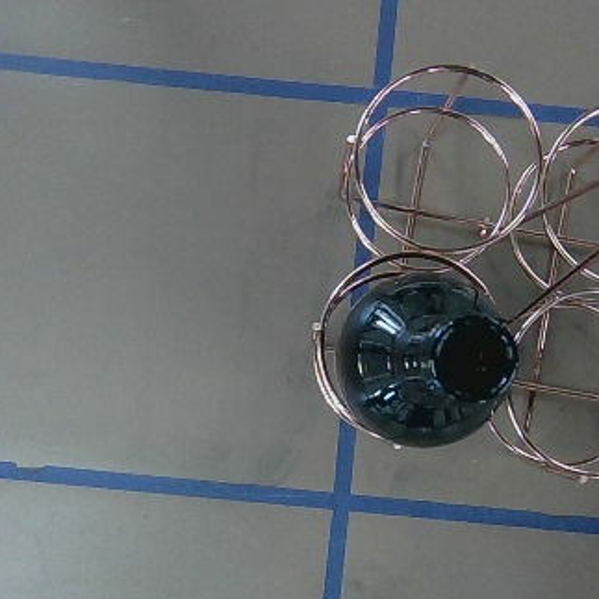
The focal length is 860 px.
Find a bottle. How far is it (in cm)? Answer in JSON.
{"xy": [425, 347], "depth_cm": 25.7}
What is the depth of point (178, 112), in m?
0.503
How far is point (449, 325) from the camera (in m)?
0.247
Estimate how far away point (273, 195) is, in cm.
50.3
